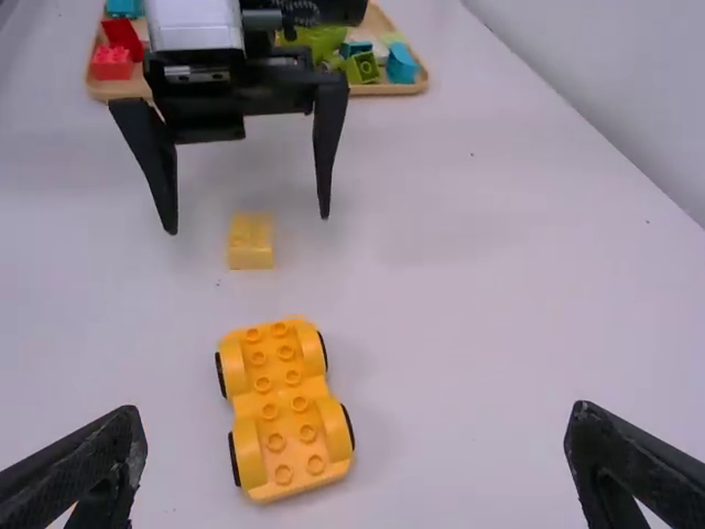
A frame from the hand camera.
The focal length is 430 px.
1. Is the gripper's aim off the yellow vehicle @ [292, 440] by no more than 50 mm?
No.
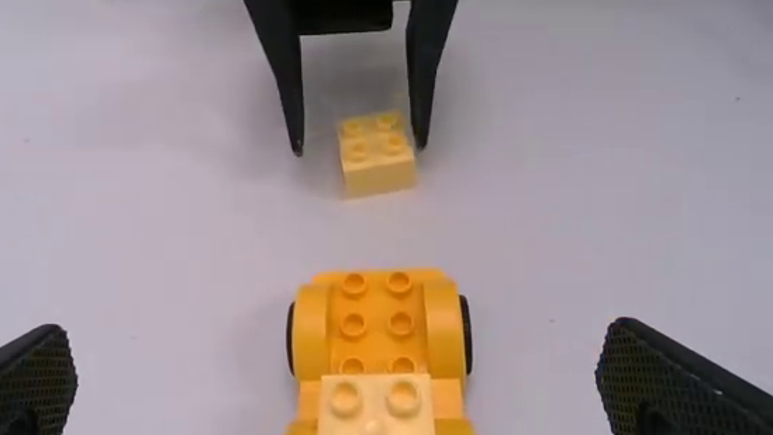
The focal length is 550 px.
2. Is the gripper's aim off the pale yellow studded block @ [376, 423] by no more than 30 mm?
No.
